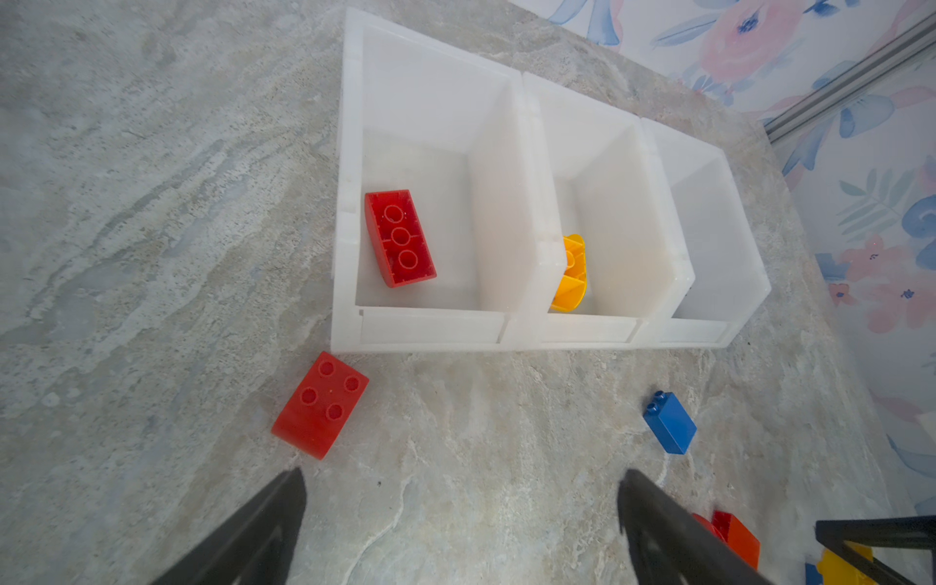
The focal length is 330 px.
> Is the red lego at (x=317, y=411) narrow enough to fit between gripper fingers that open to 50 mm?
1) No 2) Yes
2
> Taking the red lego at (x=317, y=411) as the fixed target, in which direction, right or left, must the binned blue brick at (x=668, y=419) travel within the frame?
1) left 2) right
1
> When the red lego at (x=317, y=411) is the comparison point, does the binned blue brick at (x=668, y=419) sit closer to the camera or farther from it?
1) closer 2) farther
2
